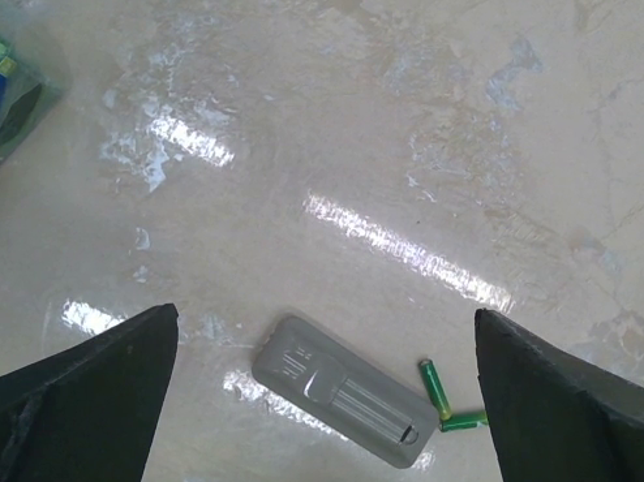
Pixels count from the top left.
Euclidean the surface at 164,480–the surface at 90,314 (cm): 11.8
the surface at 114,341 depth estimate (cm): 11.2
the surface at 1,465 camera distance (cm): 7.6
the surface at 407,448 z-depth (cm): 34.0
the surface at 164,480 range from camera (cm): 33.7
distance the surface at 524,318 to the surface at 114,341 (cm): 33.2
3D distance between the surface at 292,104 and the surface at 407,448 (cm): 24.5
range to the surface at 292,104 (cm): 34.5
